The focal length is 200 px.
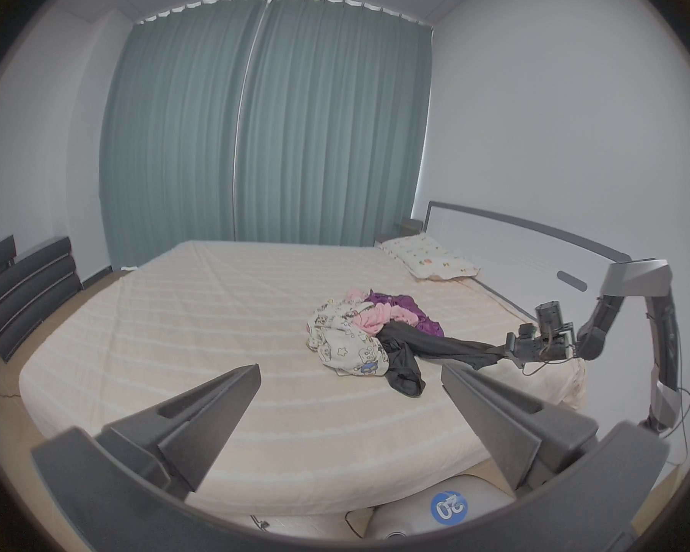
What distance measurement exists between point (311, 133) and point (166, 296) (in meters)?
1.586

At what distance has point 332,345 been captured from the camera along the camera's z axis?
466 mm

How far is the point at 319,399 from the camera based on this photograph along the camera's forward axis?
39.3 cm

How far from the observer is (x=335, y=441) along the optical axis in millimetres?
308

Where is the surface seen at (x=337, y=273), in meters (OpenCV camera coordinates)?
(-0.041, -0.013, 1.046)

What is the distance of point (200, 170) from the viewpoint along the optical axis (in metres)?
1.362

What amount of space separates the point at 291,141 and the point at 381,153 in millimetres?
813

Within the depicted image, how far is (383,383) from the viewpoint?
1.470 feet

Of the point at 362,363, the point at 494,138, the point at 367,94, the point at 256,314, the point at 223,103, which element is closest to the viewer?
the point at 362,363

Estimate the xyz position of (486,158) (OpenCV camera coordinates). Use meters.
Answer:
(0.904, -0.748, 0.978)

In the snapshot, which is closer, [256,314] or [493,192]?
[256,314]

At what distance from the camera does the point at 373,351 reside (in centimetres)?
46.1

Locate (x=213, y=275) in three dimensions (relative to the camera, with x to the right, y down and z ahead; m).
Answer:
(-0.631, 0.000, 0.847)

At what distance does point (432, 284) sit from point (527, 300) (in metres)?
0.508

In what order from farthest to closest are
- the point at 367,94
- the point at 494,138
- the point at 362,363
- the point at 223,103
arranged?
1. the point at 367,94
2. the point at 223,103
3. the point at 494,138
4. the point at 362,363

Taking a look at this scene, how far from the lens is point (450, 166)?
131.4 centimetres

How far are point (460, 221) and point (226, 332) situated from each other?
1456 mm

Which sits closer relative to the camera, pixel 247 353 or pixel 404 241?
pixel 247 353

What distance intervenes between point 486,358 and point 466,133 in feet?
5.007

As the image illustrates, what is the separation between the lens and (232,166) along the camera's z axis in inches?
55.77

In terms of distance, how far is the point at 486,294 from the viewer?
0.960 meters

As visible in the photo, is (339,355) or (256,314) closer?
(339,355)

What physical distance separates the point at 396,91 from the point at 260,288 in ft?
6.691
